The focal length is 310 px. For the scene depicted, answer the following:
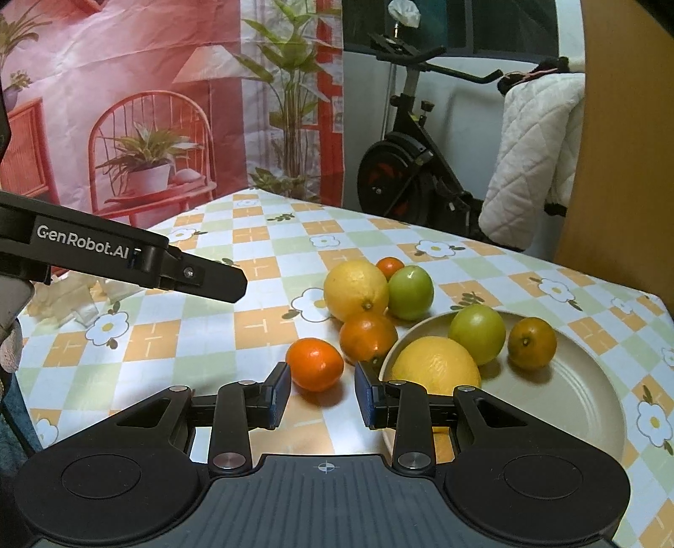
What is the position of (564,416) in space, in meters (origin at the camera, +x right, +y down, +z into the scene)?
(0.180, 0.090, 0.172)

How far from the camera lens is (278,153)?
1010 mm

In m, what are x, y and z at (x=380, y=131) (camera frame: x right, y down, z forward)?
(0.298, -0.863, 1.483)

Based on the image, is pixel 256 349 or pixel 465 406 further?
pixel 256 349

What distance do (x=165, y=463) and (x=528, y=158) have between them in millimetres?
820

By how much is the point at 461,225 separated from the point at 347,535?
1.132 metres

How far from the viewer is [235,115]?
0.867 meters

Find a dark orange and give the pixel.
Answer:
(532, 343)

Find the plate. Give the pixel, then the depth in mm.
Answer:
(543, 396), 192 mm

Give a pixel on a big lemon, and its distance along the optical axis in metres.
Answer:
(355, 289), 0.249 metres

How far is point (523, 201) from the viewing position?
0.633 meters

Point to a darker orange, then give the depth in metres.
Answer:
(369, 336), 0.220 metres

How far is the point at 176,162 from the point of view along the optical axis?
0.852 metres

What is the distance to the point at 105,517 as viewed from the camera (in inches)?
1.32

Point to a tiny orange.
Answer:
[389,267]

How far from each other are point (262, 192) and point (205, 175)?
0.395 m

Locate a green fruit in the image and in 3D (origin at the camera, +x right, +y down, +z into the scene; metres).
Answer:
(477, 328), at (0.112, 0.024, 0.209)

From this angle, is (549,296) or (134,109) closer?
(549,296)

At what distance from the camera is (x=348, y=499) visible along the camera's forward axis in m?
0.048

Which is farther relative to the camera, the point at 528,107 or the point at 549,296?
the point at 528,107

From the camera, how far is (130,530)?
33 mm

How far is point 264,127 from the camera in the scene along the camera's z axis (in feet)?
3.074

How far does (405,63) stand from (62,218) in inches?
43.10
